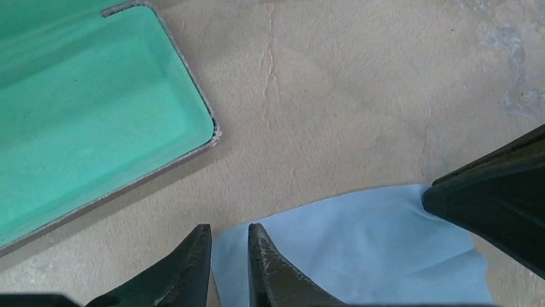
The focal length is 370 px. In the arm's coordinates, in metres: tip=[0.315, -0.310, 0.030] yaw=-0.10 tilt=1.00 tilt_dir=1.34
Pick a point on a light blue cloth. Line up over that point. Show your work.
Light blue cloth: pixel (369, 245)
Going straight down, the gripper lands at: (223, 232)
Gap right in the image ≈ 0.072 m
Gap up in the image ≈ -0.006 m
Image right, in the arm's axes = (cos(yaw), sin(yaw)) = (cos(-0.10), sin(-0.10)) = (0.995, -0.100)
Image up, in the arm's axes = (-sin(yaw), cos(yaw)) = (0.100, 0.995)
Move = gap right * image right + gap up * image up = 0.072 * (0.995, -0.100) + (-0.006) * (0.100, 0.995) = (0.071, -0.013) m
Target = tip + move = (0.315, -0.310) + (0.071, -0.013) = (0.386, -0.323) m
Distance to move = sqrt(0.071^2 + (-0.013)^2) = 0.072 m
Lined up to begin with (within 0.02 m)? 0.072 >= 0.02, so no
